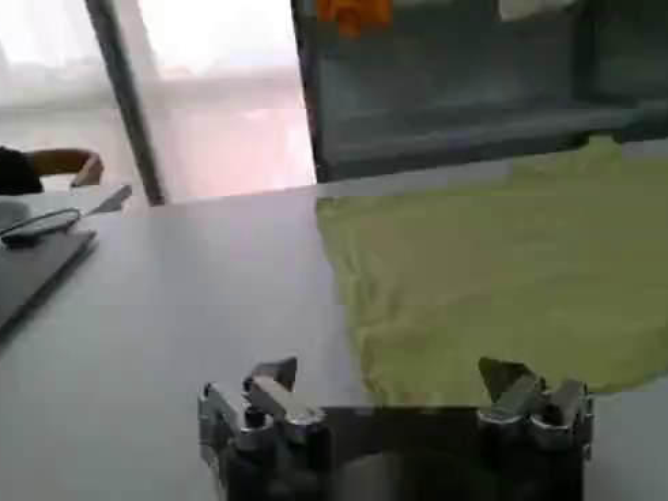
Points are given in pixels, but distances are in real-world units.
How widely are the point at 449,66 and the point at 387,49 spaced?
0.720 feet

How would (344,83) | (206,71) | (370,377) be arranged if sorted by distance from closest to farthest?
(370,377)
(344,83)
(206,71)

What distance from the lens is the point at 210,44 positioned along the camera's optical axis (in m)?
1.66

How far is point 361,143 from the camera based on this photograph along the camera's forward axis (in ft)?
4.06

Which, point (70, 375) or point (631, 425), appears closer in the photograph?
point (631, 425)

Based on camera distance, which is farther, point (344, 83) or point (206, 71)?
point (206, 71)

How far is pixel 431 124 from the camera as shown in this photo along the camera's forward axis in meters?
1.34

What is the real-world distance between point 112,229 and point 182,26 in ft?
4.24

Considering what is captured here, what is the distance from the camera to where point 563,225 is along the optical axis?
44.1cm

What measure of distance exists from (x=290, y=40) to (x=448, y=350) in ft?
5.20

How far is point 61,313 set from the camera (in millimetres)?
420

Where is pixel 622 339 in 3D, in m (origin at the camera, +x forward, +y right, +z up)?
(0.271, 0.183, -0.056)

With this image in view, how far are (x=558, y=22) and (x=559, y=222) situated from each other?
1.33 metres

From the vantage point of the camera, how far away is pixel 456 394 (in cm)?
25.4

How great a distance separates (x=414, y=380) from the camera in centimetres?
27.1

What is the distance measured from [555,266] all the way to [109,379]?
1.169ft

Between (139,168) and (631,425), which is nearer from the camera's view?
(631,425)

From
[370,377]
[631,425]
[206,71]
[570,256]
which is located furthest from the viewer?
[206,71]

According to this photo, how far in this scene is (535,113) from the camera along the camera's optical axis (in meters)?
1.32

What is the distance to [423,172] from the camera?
686 mm

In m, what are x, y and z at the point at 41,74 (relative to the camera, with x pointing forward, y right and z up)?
(1.719, -1.074, 0.648)

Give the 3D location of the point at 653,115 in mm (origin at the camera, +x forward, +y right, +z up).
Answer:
(1180, 883, 374)

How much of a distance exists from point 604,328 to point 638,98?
1331 millimetres
